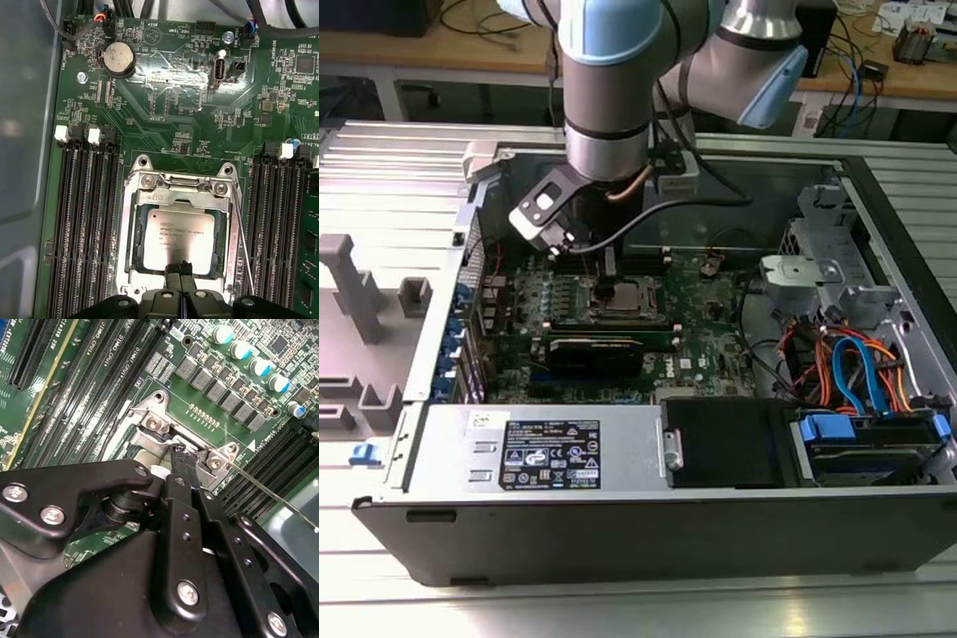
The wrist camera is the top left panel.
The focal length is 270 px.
Q: Does the width of the round coin battery at pixel 117,59 exceed 0.035 m? Return a boolean.
A: False
Q: What's the distance from my viewpoint to the thin metal lever at pixel 245,252? Tell me briefly.
A: 0.168 m from the camera.
